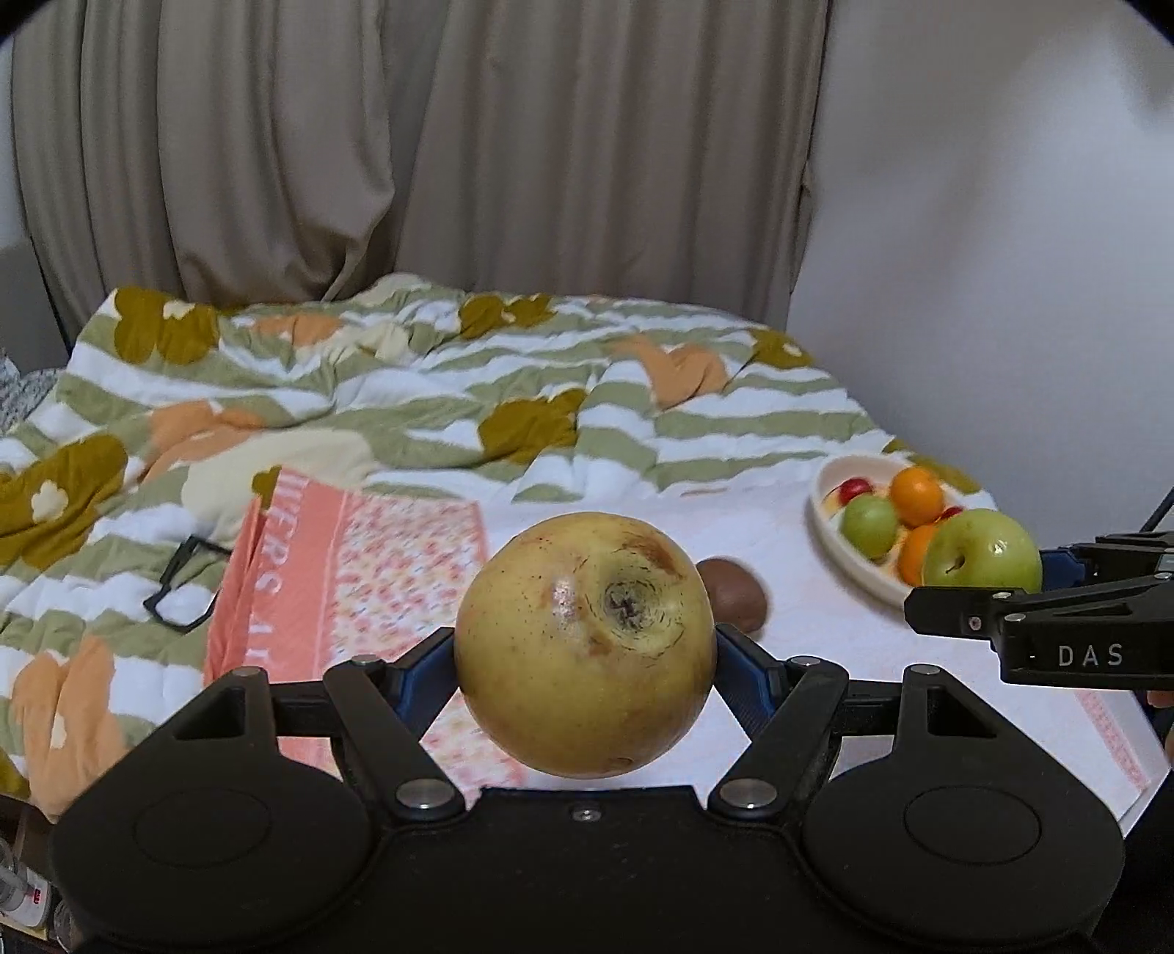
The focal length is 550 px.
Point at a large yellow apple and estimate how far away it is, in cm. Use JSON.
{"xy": [585, 644], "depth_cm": 11.5}
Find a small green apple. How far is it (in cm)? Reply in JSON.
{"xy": [870, 525], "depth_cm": 39.3}
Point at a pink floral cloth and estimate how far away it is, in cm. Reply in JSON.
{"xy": [410, 557], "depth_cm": 37.2}
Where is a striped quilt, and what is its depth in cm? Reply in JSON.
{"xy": [441, 397], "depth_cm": 83.9}
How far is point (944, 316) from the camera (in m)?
0.909
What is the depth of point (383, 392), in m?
0.843
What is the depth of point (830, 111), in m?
1.048
